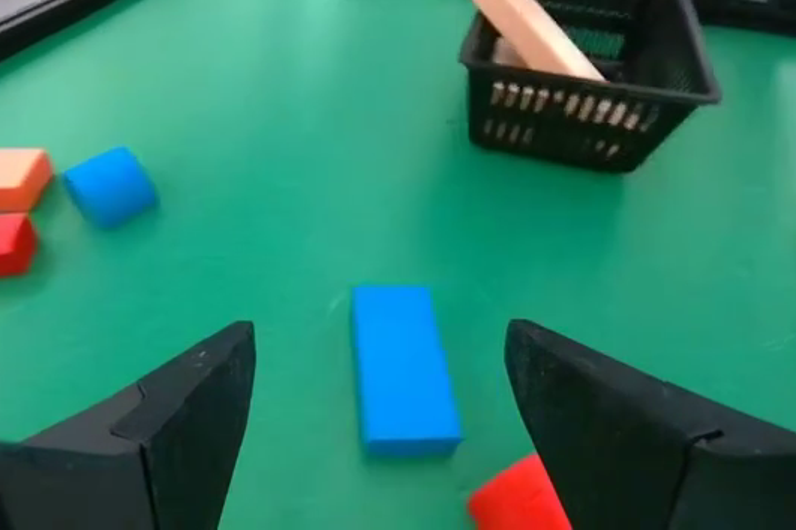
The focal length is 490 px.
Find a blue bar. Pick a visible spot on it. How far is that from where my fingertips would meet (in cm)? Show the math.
Where the fingertips would meet: at (377, 350), depth ≈ 11.0 cm
Blue bar: at (403, 367), depth ≈ 16.2 cm
Ahead = object depth - fingertip depth = 16.2 - 11.0 = 5.2 cm
Right of the fingertips ≈ 1.4 cm
Down from the fingertips ≈ 1.5 cm
Total distance = sqrt(ahead^2 + right^2 + down^2) = sqrt(5.2^2 + 1.4^2 + 1.5^2) = 5.6 cm
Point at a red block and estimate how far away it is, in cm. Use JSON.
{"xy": [516, 493], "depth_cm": 13.4}
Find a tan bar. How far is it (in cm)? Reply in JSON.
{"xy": [531, 29], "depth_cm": 23.0}
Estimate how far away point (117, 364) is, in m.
0.179
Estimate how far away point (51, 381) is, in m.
0.175
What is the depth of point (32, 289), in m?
0.202
